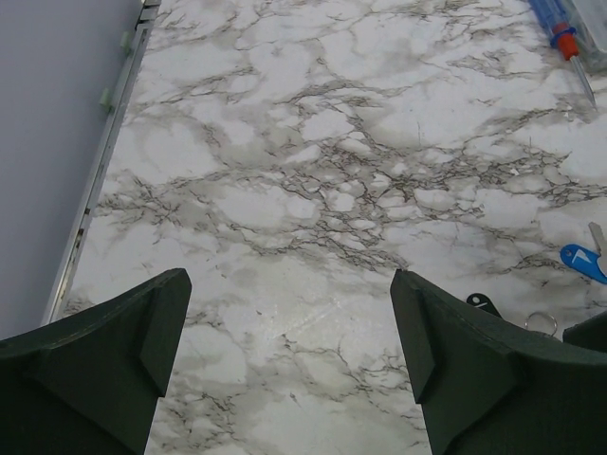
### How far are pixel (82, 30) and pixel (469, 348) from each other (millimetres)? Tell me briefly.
Best guess: 593mm.

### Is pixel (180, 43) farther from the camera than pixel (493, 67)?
yep

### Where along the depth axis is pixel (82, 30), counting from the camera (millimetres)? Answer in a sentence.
It's roughly 481mm from the lens.

